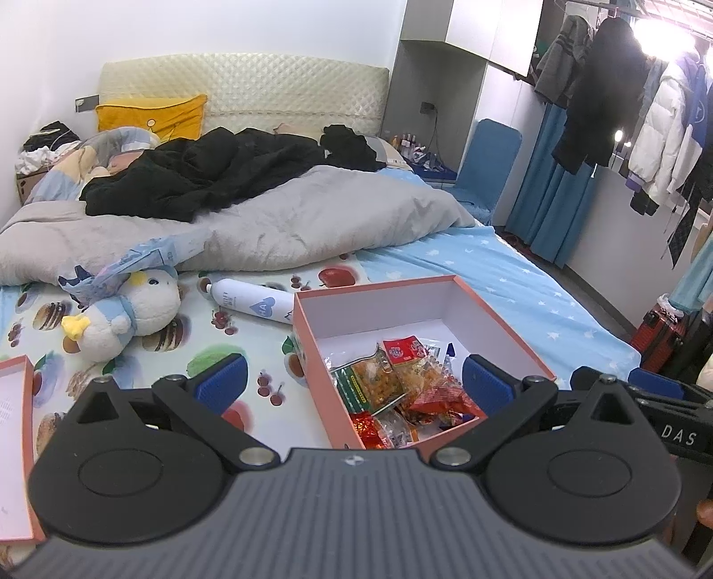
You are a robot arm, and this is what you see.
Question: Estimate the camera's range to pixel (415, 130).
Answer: 87.6 in

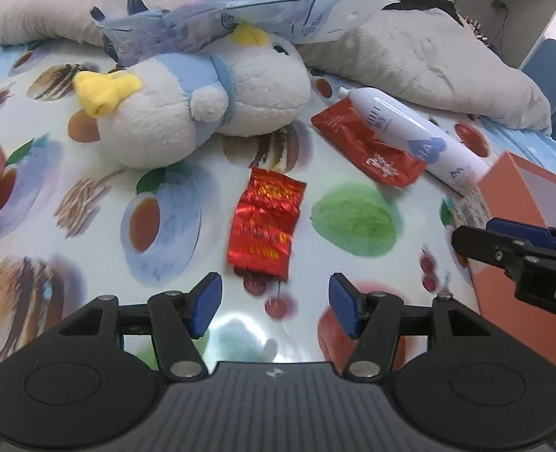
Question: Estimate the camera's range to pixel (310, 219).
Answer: 11.2 in

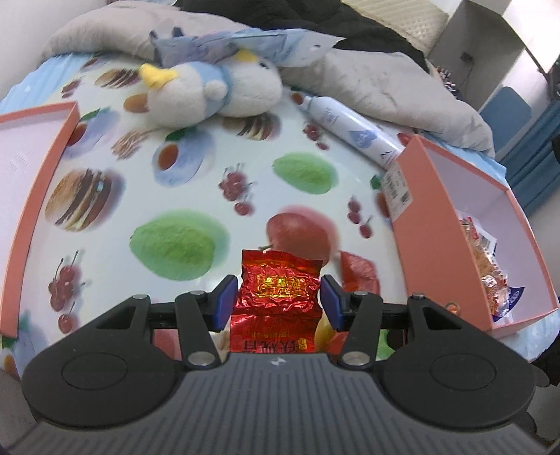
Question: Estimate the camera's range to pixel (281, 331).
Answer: 5.5 in

